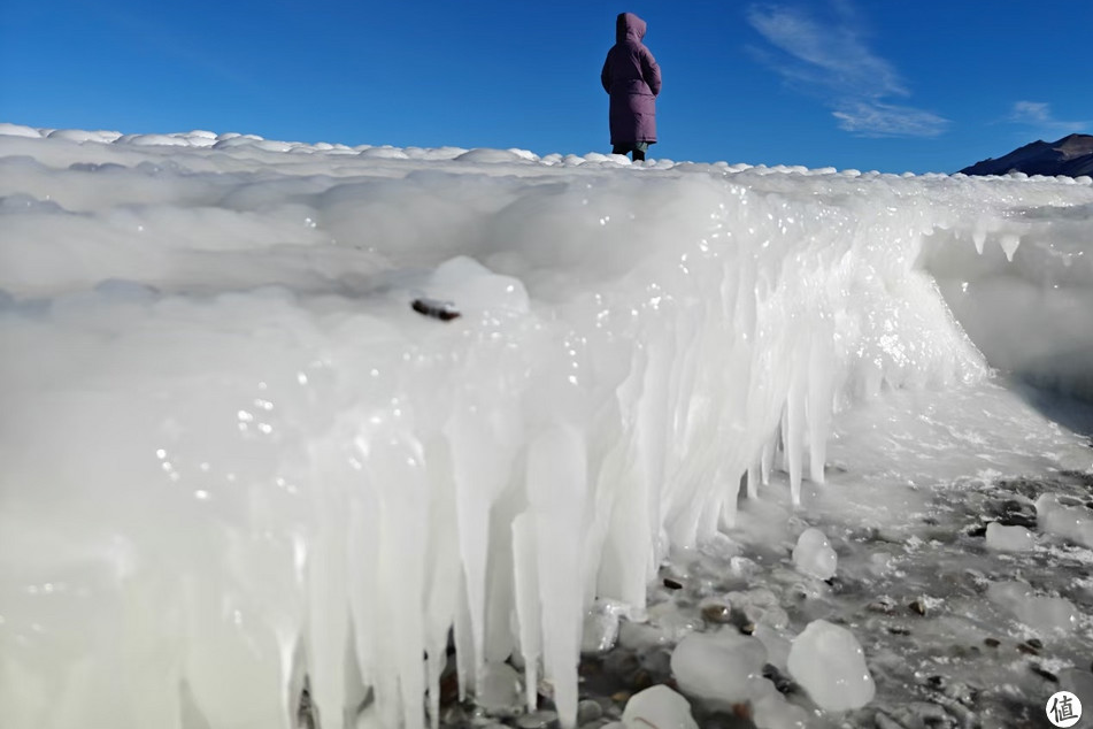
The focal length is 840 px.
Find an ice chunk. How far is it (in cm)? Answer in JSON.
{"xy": [1082, 528], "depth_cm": 109.1}
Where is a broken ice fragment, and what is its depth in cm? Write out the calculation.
Pixel: (831, 667)
Edge pixels: (803, 630), (860, 707)
Size in the image = √((860 − 803)² + (707 − 630)²) = 96 px
Real size ≈ 9.1 cm
Depth = focal length × real size ÷ size in the image = 840 × 9.1 ÷ 96 = 79.6 cm
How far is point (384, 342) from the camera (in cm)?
67.5
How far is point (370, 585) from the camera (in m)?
0.659
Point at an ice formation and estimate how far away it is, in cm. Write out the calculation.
Pixel: (720, 666)
Edge pixels: (671, 661), (762, 669)
Size in the image = √((762 − 671)² + (669 − 661)²) = 91 px
Real size ≈ 8.7 cm
Depth = focal length × real size ÷ size in the image = 840 × 8.7 ÷ 91 = 80.3 cm
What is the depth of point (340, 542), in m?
0.626
